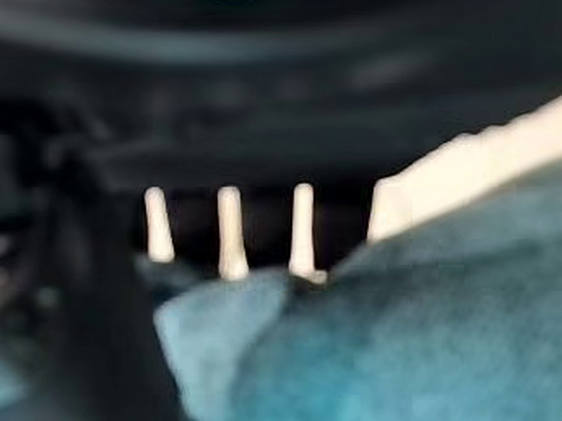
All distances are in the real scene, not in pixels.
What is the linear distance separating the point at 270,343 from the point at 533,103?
0.05 meters

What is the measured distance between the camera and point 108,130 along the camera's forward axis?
0.06 m

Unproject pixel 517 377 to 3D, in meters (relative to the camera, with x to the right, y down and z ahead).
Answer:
(0.036, 0.026, 0.075)

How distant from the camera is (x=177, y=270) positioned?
107 mm

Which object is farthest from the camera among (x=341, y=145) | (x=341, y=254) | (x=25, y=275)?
(x=341, y=254)

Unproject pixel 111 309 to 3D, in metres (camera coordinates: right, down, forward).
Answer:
(-0.021, 0.012, 0.059)

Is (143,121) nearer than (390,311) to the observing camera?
Yes

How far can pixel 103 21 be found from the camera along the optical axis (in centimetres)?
4.9

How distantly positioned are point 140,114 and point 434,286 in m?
0.05

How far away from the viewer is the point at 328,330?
81 millimetres

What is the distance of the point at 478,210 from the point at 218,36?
58 millimetres

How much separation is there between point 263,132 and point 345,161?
0.75 inches

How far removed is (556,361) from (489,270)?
1.7cm

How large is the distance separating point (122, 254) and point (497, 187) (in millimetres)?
67

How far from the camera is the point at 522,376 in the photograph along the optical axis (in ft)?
0.24

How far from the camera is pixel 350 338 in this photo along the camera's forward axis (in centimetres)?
8.0

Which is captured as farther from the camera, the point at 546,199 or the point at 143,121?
the point at 546,199

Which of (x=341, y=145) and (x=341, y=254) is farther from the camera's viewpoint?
(x=341, y=254)

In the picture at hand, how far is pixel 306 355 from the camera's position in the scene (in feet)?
0.26

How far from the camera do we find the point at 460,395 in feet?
0.25

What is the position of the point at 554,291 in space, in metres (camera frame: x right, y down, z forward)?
(0.042, 0.013, 0.078)

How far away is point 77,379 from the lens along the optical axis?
5.4cm

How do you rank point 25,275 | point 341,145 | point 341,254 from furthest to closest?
point 341,254
point 341,145
point 25,275
